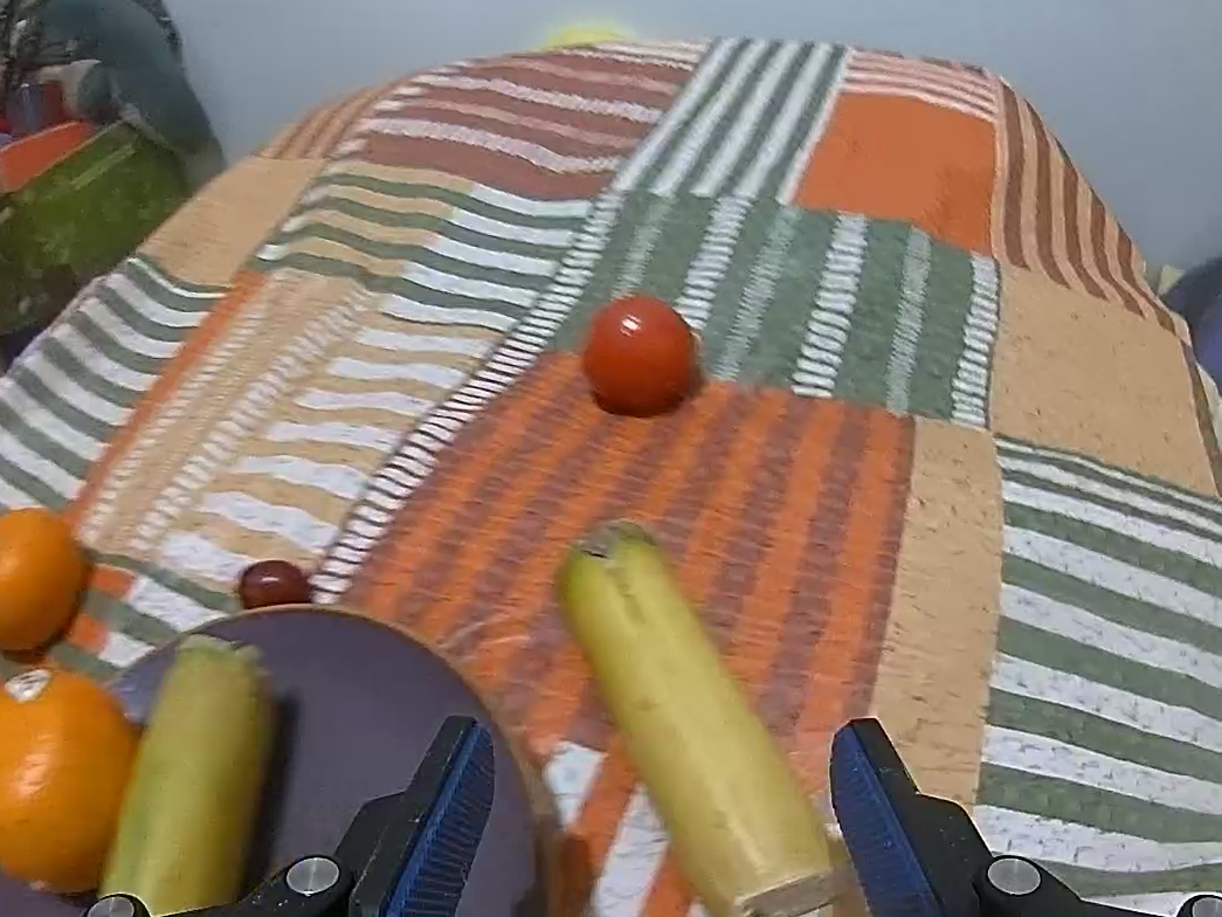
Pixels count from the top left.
To fit around the tomato, the fingers should spread 5 cm.
Of the tomato and the plate, the one nearer the lens is the plate.
The picture puts the small dark red fruit at a depth of 22 cm.
